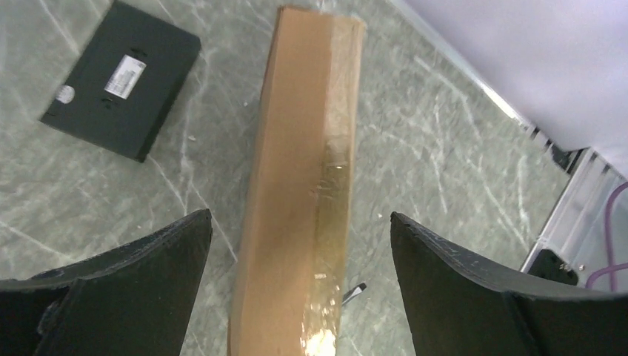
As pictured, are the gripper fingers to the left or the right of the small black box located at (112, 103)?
right
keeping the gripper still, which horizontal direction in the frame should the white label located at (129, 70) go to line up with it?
right
